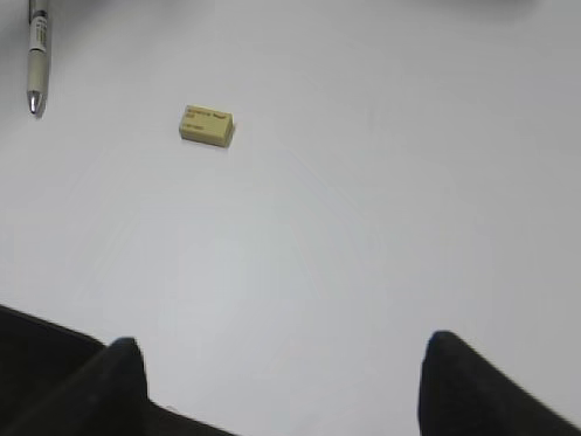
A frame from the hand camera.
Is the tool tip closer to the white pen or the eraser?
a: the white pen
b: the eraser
b
